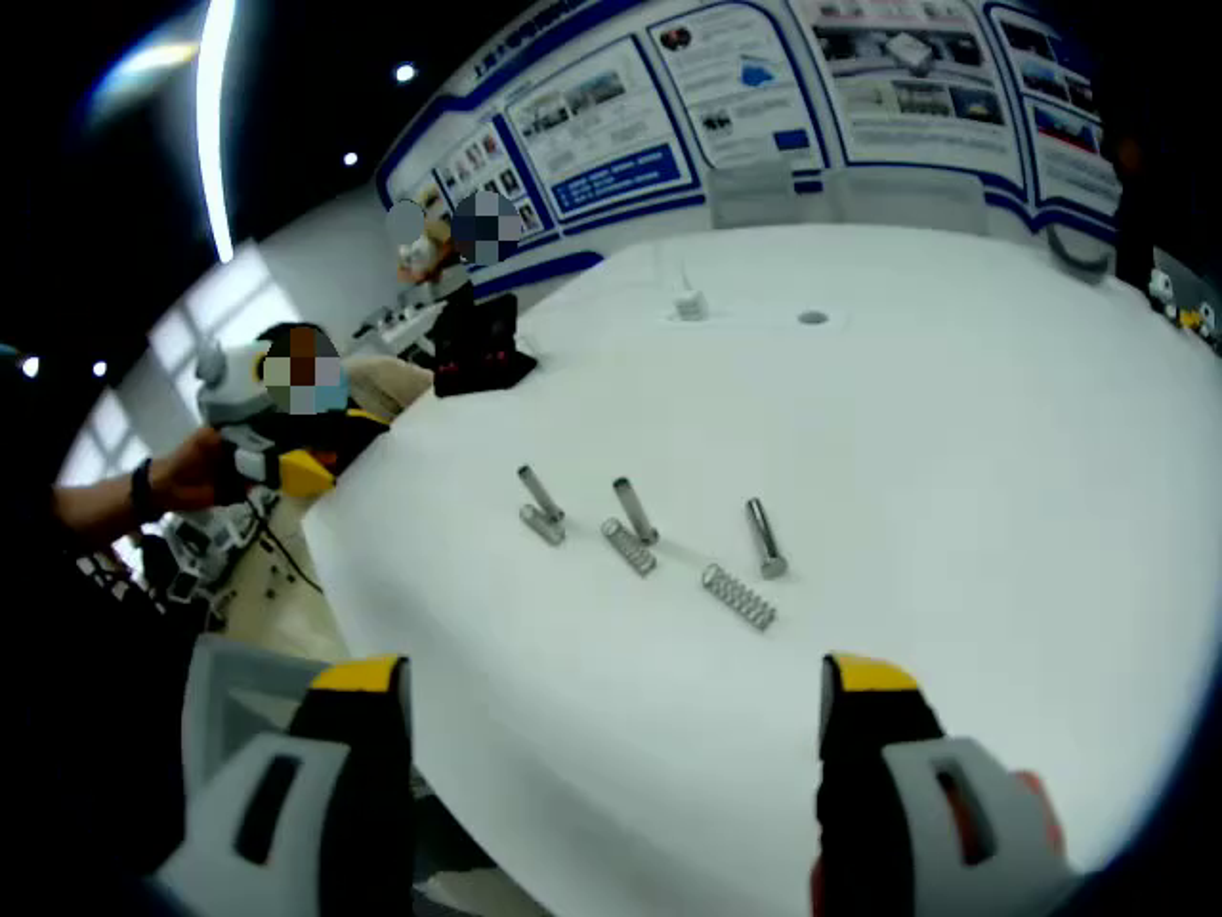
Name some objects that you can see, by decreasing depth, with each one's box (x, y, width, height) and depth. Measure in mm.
1. small white device: [674, 267, 32, 54]; 501 mm
2. metal pin: [519, 504, 46, 42]; 333 mm
3. metal spring: [601, 518, 56, 59]; 280 mm
4. metal pin: [613, 478, 46, 68]; 250 mm
5. metal spring: [701, 564, 76, 68]; 236 mm
6. metal pin: [747, 499, 40, 80]; 220 mm

